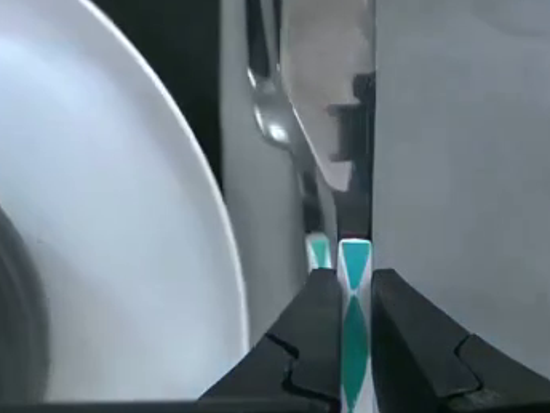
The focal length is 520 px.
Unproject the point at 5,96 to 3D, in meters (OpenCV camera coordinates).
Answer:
(-0.088, -0.036, 0.178)

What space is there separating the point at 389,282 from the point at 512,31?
0.11 meters

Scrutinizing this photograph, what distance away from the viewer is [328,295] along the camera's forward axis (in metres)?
0.09

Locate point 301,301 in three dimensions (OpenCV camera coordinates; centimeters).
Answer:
(0.5, 1.6, 8.9)

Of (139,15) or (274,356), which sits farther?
(139,15)

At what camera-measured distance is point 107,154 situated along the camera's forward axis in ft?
0.57

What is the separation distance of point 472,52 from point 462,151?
32mm

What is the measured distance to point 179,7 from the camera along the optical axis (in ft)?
0.57

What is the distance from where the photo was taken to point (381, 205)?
177mm

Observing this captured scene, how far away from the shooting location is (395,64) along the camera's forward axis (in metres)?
0.17

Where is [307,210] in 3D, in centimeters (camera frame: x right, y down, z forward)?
(1.1, 0.1, 17.1)

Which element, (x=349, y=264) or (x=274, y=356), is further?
(x=349, y=264)

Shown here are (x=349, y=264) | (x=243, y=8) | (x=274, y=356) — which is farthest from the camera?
(x=243, y=8)

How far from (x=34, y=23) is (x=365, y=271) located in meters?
0.14

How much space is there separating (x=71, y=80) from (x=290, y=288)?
0.320 feet

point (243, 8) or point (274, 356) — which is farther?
point (243, 8)

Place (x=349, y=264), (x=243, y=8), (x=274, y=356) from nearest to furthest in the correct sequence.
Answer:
(x=274, y=356) → (x=349, y=264) → (x=243, y=8)

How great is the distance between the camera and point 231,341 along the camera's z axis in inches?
6.61

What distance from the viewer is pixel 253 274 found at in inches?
6.89

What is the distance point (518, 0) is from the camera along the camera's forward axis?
0.16 meters

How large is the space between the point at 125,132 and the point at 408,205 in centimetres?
9.6

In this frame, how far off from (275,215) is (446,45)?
0.08 meters

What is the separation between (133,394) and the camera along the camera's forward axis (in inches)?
7.17
